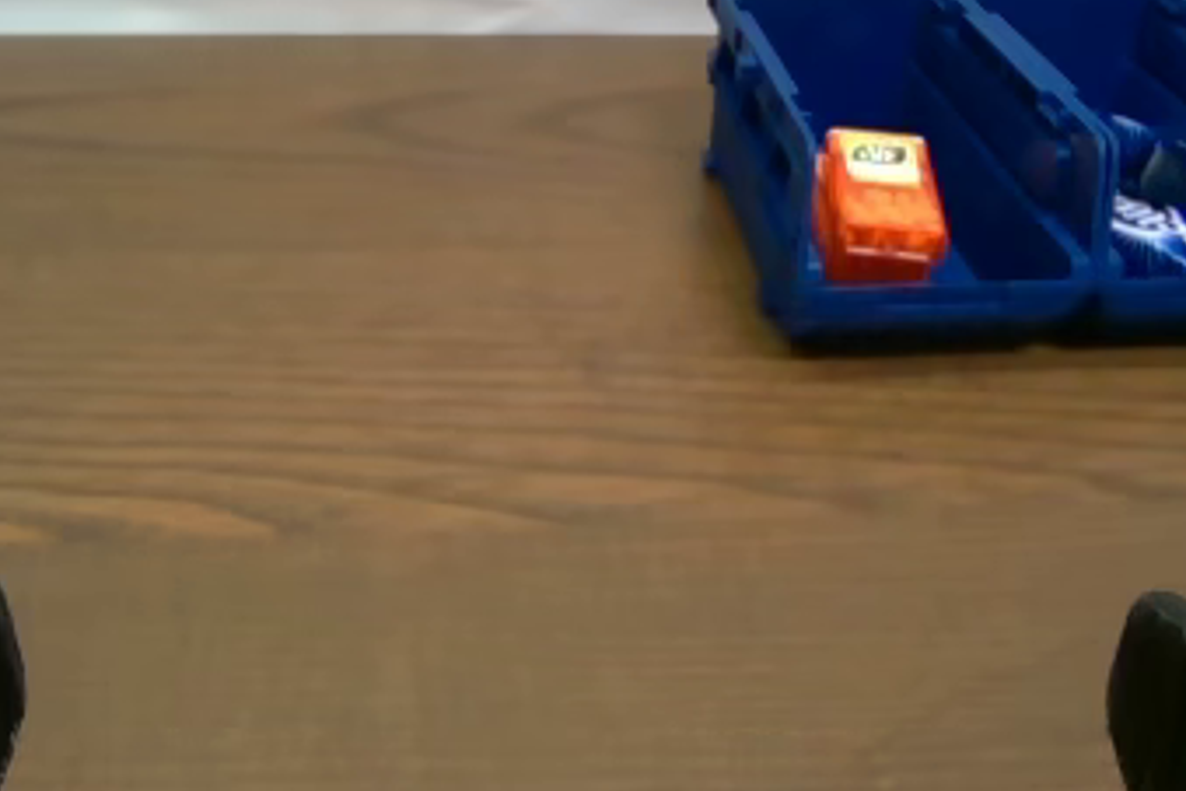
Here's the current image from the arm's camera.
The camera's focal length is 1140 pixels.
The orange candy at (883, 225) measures 1.6 inches across.
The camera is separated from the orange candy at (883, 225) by 14.9 inches.
